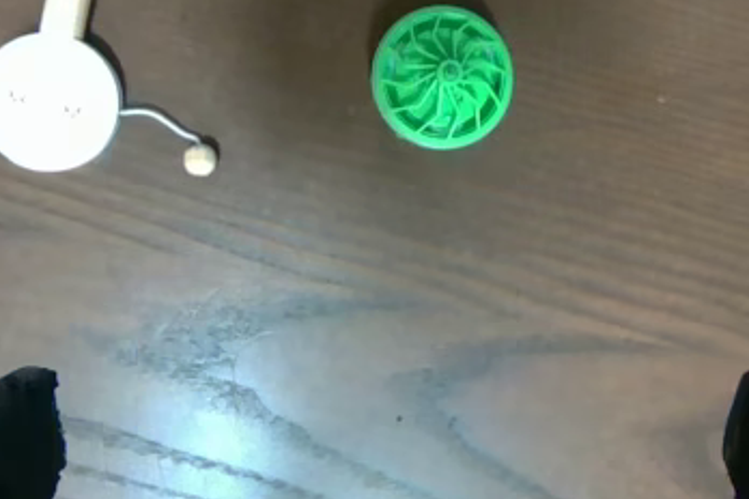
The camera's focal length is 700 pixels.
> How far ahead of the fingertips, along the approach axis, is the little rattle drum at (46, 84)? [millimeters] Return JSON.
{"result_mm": 169}
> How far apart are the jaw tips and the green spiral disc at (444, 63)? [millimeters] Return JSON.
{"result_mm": 170}
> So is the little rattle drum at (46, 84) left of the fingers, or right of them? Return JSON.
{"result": "left"}
